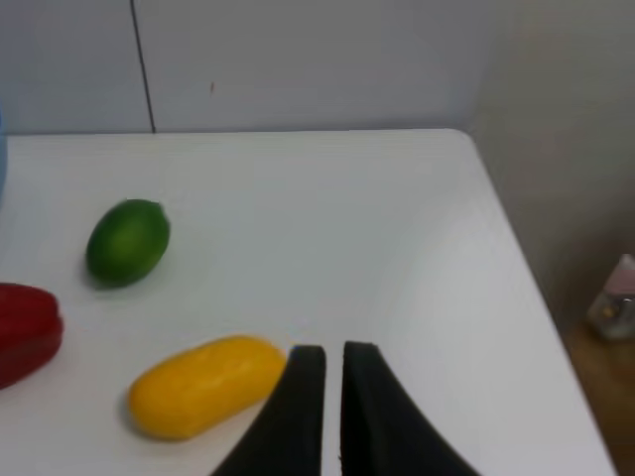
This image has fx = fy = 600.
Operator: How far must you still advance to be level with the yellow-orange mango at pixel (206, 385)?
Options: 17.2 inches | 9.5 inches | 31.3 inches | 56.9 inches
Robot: 9.5 inches
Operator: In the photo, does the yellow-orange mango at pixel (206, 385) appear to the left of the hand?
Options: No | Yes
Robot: Yes
